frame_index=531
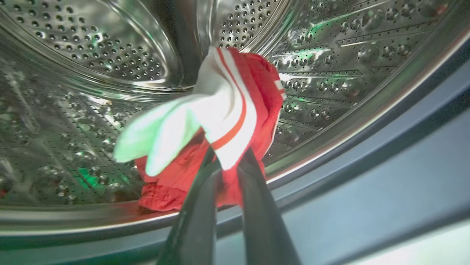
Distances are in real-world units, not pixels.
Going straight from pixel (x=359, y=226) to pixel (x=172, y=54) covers 409 millimeters.
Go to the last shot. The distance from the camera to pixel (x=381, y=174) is 154 millimeters.
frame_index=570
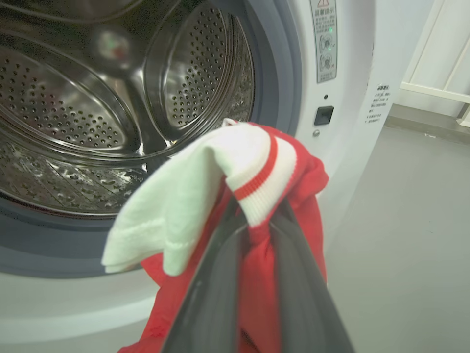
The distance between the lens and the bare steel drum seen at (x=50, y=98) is 516 millimeters.
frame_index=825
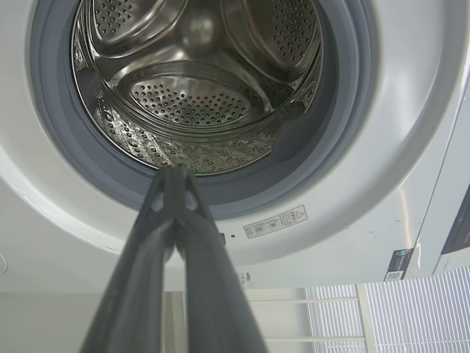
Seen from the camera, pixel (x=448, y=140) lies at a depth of 333 millimeters.
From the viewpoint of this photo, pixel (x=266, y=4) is 577 millimeters away.
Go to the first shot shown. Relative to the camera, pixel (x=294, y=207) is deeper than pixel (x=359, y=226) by 34 millimeters.
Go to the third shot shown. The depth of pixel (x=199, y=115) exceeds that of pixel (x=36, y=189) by 391 millimeters.
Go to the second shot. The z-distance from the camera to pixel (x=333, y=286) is 615 millimeters.
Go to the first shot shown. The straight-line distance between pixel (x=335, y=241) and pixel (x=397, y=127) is 113 millimeters.
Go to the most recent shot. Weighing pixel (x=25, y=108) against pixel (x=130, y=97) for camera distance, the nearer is pixel (x=25, y=108).
